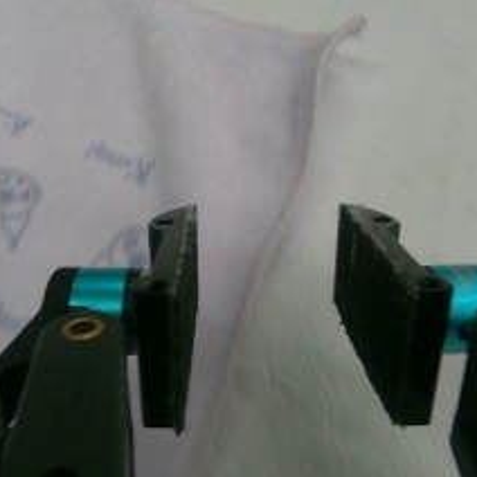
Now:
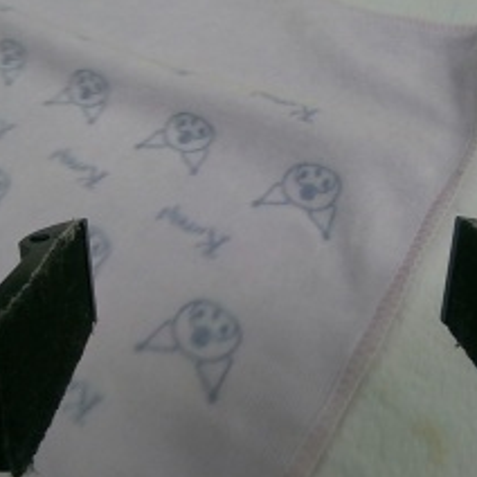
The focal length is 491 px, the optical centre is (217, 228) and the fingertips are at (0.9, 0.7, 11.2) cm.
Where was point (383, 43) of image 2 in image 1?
[234, 54]
